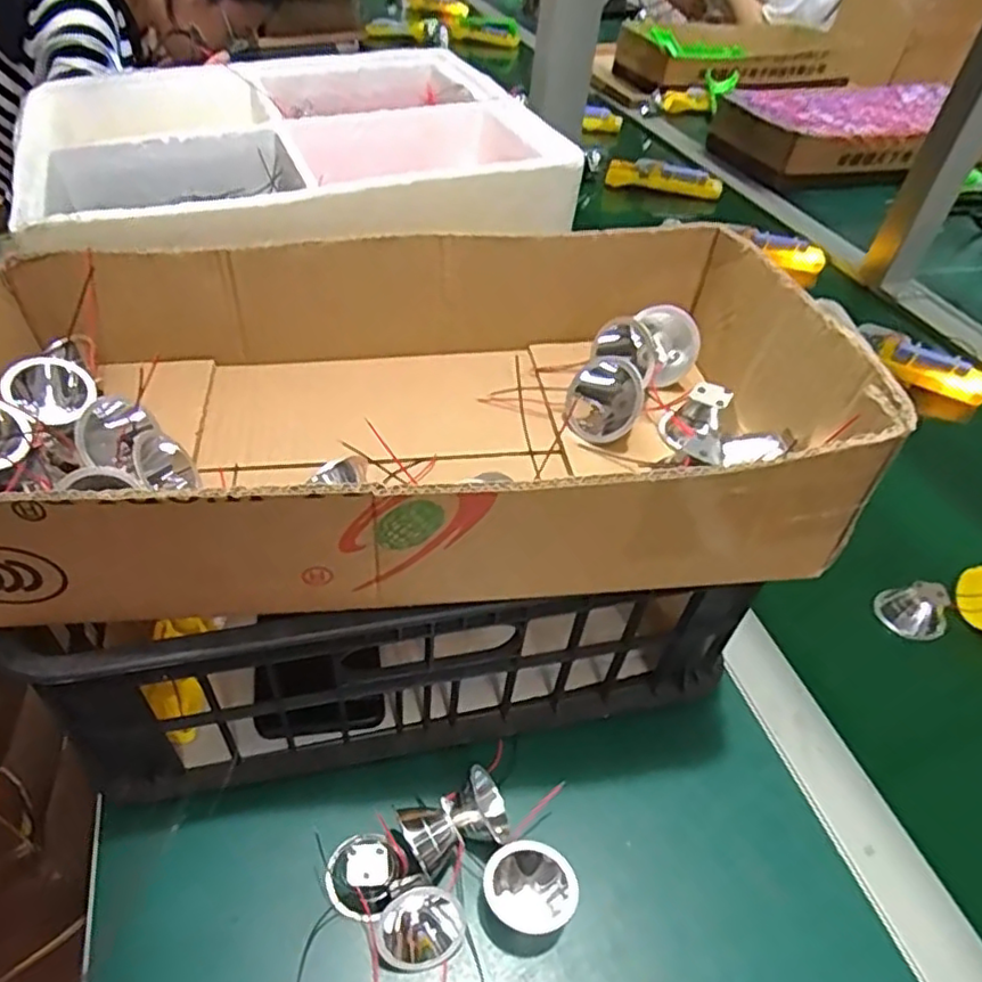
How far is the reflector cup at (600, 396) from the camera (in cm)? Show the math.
Edge pixels: (604, 356), (604, 448)
True span ≈ 5.1 cm
Span in pixels = 448 - 356 = 92 px
Focal length ≈ 690 px
Depth = focal length × true span / span in pixels = 690 × 5.1 / 92 = 38.2 cm
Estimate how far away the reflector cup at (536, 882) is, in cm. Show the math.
Edge pixels: (530, 840), (530, 937)
True span ≈ 4.9 cm
Span in pixels = 937 - 840 = 97 px
Depth = focal length × true span / span in pixels = 690 × 4.9 / 97 = 34.9 cm
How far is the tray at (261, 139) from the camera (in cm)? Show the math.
Edge pixels: (13, 175), (582, 150)
True span ≈ 46.0 cm
Span in pixels = √((582 - 13)² + (175 - 150)²) = 570 px
Depth = focal length × true span / span in pixels = 690 × 46.0 / 570 = 55.7 cm
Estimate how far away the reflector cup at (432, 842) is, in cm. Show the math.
Edge pixels: (434, 807), (433, 880)
True span ≈ 3.9 cm
Span in pixels = √((434 - 433)² + (880 - 807)²) = 73 px
Depth = focal length × true span / span in pixels = 690 × 3.9 / 73 = 36.9 cm
